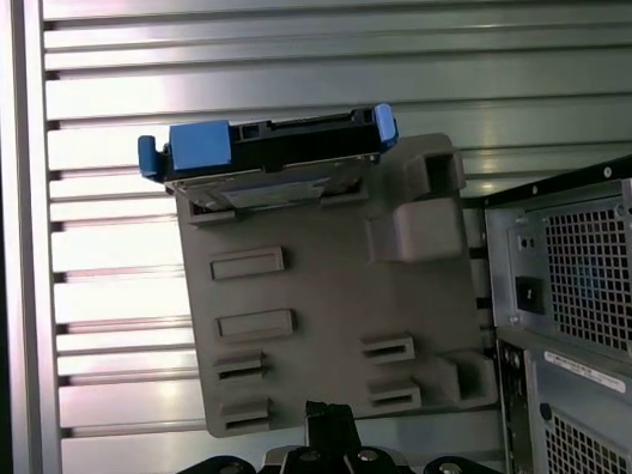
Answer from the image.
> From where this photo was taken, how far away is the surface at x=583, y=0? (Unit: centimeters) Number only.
38.9
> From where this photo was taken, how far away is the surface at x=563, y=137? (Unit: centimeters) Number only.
38.3
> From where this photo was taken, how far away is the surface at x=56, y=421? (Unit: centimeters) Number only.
35.5
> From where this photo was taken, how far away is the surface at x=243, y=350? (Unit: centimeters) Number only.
35.4
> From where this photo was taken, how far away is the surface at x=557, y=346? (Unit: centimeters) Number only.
29.2
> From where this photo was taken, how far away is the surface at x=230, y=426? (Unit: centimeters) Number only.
33.7
